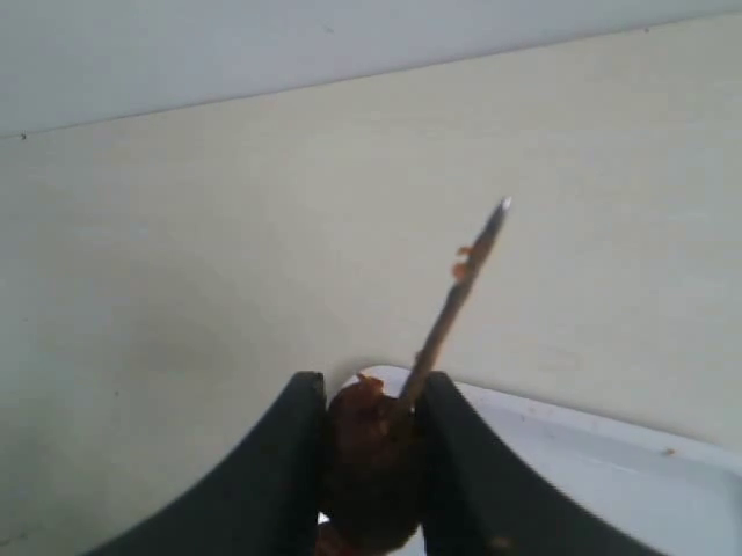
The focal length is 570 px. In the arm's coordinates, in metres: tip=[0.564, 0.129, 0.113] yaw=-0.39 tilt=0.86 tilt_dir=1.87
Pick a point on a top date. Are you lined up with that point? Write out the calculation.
Top date: pixel (364, 456)
Spot straight below the gripper: (376, 416)
Offset right in the picture ≈ 0.009 m (measured parallel to the ground, though from here the point appears left of the landing spot)
Offset up in the picture ≈ -0.006 m
Picture right, in the arm's axes = (cos(yaw), sin(yaw)) = (cos(-0.39), sin(-0.39)) = (0.925, -0.380)
Picture up, in the arm's axes = (-sin(yaw), cos(yaw)) = (0.380, 0.925)
Move = offset right * picture right + offset up * picture up = 0.009 * (0.925, -0.380) + (-0.006) * (0.380, 0.925) = (0.006, -0.009) m
Goal = tip + move = (0.564, 0.129) + (0.006, -0.009) = (0.570, 0.120) m
Distance to move = sqrt(0.006^2 + (-0.009)^2) = 0.011 m
Lined up (within 0.02 m)? 0.011 < 0.02, so yes
